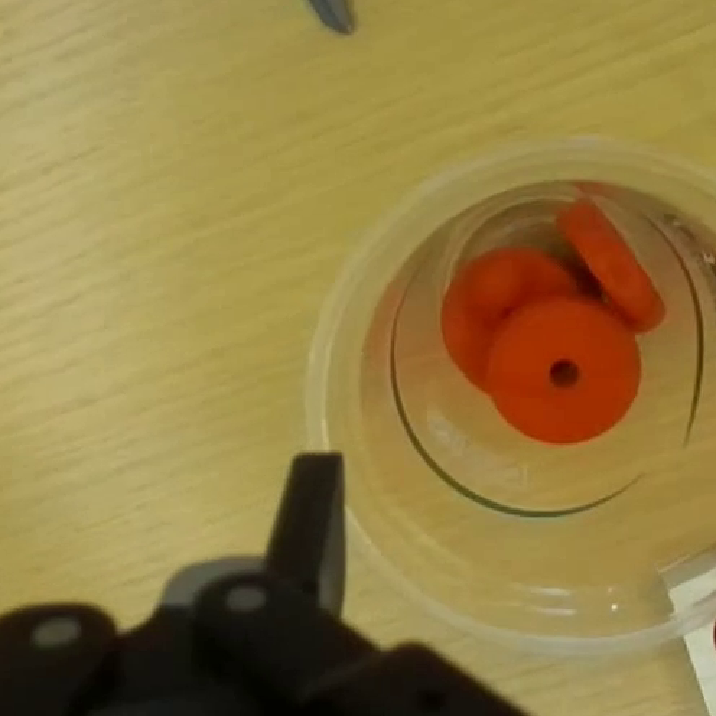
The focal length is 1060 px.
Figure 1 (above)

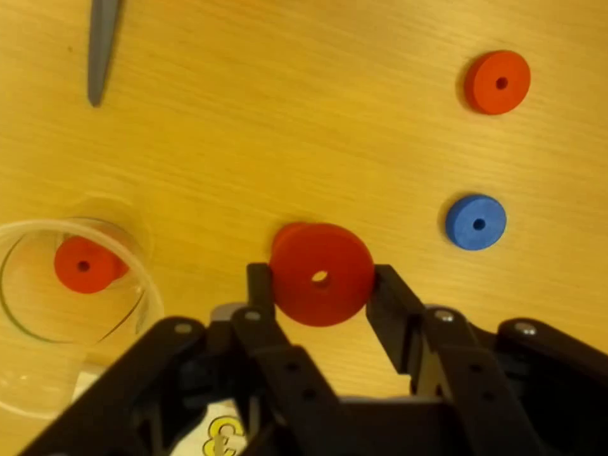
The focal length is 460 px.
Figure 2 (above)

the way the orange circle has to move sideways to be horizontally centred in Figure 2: left.
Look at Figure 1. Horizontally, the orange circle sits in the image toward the right.
